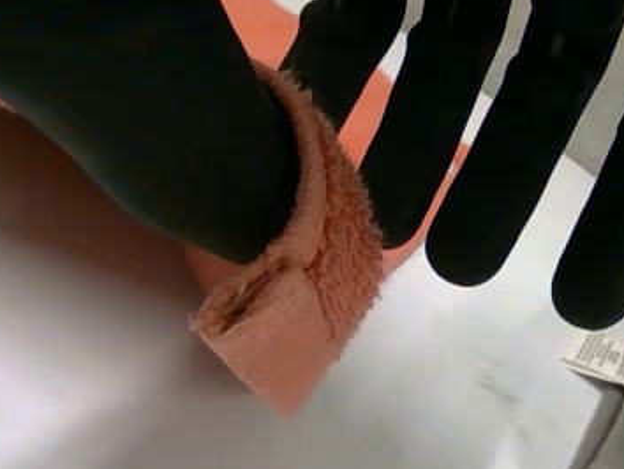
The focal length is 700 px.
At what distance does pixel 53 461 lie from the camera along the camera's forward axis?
153 mm

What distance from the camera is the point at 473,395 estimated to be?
0.240 m

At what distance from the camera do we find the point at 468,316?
0.282m

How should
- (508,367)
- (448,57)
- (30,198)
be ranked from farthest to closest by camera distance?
1. (508,367)
2. (30,198)
3. (448,57)

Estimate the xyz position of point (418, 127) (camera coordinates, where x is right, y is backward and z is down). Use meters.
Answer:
(0.021, -0.138, -0.021)

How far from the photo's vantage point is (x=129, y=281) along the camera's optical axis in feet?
0.668

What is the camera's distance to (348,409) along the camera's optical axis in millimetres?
206

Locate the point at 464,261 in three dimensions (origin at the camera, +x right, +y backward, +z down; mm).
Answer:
(29, -130, 5)

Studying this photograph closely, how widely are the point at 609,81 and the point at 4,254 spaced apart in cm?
50.6

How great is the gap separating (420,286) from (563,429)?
3.13 inches

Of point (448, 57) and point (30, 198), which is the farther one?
point (30, 198)

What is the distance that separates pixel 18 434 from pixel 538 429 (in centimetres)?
17.2

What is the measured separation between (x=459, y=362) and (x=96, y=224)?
0.134m

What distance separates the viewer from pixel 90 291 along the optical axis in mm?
195

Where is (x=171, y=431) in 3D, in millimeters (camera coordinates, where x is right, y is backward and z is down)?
(-35, -172, 49)

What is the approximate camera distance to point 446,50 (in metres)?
0.136

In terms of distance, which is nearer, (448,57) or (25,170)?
(448,57)

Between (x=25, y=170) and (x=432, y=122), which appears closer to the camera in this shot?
(x=432, y=122)

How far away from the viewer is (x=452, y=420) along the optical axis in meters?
0.224

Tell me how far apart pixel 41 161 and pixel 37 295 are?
0.061 m

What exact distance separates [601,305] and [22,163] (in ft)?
0.590

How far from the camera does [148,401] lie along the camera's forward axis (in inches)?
6.92

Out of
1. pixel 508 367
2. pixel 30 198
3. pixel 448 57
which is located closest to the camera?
pixel 448 57
